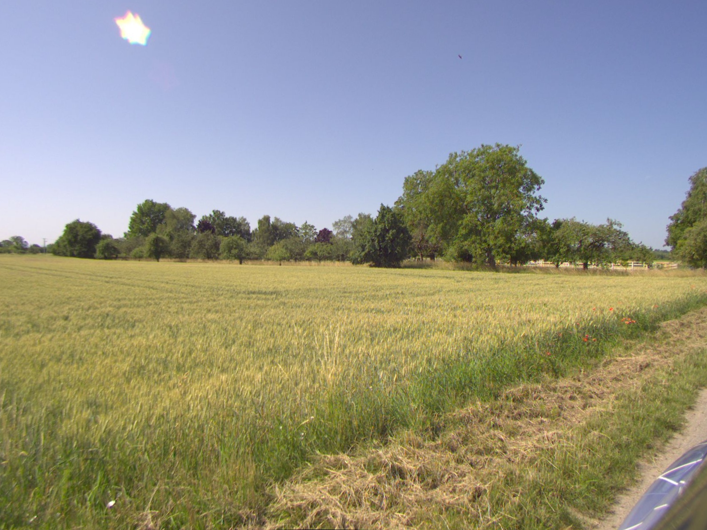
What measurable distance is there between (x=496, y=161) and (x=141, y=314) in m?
48.1

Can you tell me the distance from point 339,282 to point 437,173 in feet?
120

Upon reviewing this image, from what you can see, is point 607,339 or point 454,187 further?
point 454,187

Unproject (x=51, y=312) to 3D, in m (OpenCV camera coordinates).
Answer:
(-6.83, 1.03, 9.44)

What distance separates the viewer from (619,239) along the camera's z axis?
48.0m

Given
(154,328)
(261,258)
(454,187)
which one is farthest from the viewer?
(261,258)

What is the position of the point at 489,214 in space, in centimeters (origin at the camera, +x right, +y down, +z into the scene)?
(1585, -569, 5256)

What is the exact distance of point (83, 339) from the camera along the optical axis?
21.7 feet

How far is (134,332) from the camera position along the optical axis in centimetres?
747

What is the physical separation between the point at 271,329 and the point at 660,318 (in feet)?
33.0

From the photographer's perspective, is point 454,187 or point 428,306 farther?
point 454,187

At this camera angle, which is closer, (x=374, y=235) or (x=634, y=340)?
(x=634, y=340)

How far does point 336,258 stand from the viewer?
78892 millimetres

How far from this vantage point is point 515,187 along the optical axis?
49.2 meters

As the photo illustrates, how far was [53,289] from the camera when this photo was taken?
1558 cm

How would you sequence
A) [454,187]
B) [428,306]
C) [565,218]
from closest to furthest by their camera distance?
[428,306] < [565,218] < [454,187]

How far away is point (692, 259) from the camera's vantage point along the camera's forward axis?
43.0 m

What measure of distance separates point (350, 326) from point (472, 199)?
156 feet

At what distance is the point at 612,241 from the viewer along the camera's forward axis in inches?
1839

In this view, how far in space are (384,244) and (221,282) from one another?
31.7 meters

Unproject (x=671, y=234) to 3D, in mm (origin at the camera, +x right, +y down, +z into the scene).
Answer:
(50511, -4714, 73978)

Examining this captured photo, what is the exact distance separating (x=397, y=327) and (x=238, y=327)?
2.96m

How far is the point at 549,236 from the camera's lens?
47.4 metres
